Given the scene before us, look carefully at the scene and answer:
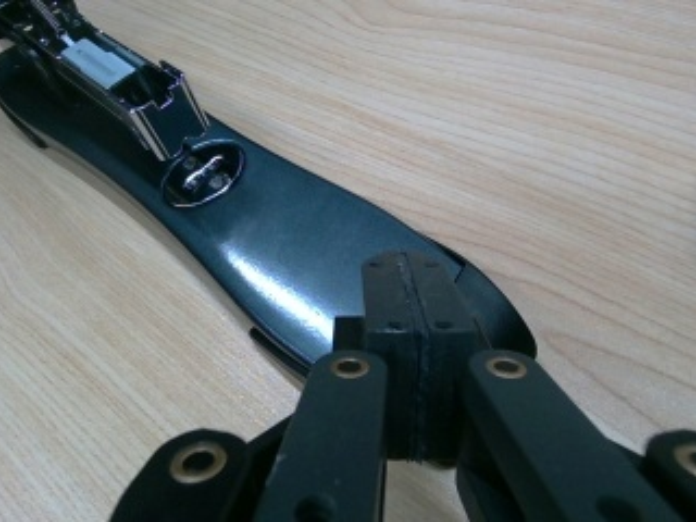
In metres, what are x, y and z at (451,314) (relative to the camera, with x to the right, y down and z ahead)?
(0.016, 0.008, 0.074)

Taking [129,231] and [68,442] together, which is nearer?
[68,442]

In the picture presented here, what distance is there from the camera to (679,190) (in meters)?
0.139

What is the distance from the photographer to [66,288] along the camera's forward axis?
155 mm

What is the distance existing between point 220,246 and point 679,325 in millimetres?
123

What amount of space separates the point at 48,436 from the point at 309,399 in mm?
106

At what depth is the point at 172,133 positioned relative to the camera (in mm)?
133

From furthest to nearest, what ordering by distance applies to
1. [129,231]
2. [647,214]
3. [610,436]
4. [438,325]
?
1. [129,231]
2. [647,214]
3. [610,436]
4. [438,325]

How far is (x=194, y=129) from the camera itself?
13.7 cm

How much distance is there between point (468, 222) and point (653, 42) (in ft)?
0.362

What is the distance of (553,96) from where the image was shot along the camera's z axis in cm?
16.7

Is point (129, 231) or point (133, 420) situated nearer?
point (133, 420)

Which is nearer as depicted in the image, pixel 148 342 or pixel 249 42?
pixel 148 342

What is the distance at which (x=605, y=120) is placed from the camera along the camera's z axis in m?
0.158

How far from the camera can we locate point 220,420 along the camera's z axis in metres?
0.124

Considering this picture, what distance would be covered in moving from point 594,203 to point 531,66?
0.067m

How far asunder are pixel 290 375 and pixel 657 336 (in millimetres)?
95

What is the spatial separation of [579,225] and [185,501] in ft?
0.421

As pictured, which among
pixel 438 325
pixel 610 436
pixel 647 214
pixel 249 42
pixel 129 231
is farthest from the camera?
pixel 249 42

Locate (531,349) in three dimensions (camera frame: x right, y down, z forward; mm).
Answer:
(42, 20, 108)

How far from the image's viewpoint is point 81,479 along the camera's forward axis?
121 mm

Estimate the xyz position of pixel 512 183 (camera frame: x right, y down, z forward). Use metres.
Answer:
(0.053, -0.025, 0.150)

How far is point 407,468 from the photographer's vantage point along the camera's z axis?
4.20 inches
